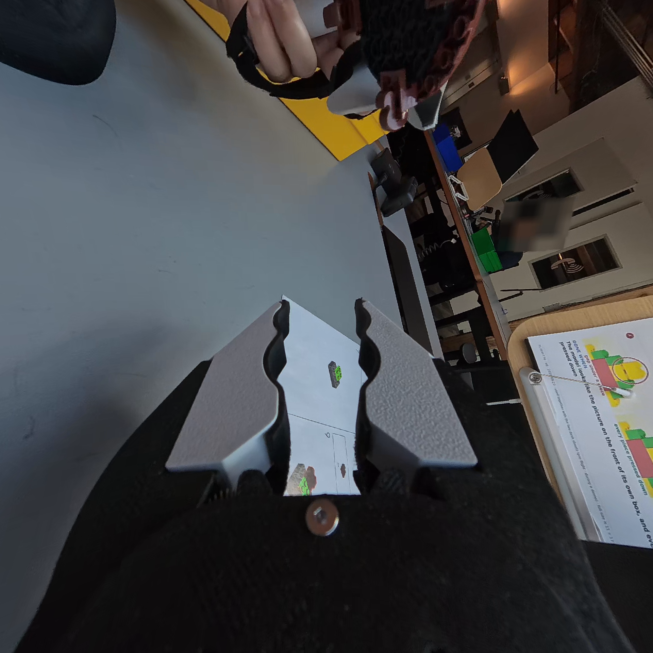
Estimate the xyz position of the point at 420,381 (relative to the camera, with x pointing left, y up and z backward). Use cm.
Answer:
(-2.9, -1.7, -8.5)

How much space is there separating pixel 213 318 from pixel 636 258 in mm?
4927

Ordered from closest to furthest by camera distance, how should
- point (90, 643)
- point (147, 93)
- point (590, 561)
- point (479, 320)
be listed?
point (90, 643) → point (147, 93) → point (590, 561) → point (479, 320)

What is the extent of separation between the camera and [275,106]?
1.071 ft

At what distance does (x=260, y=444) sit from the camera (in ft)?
0.22

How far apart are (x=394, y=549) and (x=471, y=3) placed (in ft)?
0.53

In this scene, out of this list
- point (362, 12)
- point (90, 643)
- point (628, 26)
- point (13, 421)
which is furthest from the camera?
point (628, 26)

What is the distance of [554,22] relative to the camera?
4.41 meters

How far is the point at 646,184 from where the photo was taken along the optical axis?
3.29 metres

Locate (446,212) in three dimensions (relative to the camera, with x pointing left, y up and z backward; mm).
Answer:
(-1606, 1519, -3659)

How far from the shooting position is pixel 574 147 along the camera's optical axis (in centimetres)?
381.7

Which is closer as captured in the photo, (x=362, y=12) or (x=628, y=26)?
(x=362, y=12)

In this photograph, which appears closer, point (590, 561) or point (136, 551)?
point (136, 551)

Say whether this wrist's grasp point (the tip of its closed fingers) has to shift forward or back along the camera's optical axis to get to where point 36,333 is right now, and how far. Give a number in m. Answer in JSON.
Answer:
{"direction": "back", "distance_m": 0.041}

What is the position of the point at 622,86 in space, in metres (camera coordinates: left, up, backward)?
(-3.891, 3.145, -3.596)

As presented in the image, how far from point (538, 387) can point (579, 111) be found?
5782mm

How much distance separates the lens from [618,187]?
3442 millimetres

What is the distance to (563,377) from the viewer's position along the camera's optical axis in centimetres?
31.7

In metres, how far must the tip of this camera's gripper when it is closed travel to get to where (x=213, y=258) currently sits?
0.09

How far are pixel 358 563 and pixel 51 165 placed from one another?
0.667 ft

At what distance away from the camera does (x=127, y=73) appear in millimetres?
182

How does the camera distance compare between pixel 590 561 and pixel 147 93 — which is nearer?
pixel 147 93

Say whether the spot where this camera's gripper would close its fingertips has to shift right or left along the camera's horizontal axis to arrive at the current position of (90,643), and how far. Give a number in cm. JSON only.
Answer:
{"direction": "left", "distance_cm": 3.1}

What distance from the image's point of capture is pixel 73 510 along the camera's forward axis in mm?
105

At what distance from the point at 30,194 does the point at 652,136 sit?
18.584ft

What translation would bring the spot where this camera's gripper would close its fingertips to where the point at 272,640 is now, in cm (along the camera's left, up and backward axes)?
(0.6, -5.6, 11.6)

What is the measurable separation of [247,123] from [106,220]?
7.72 inches
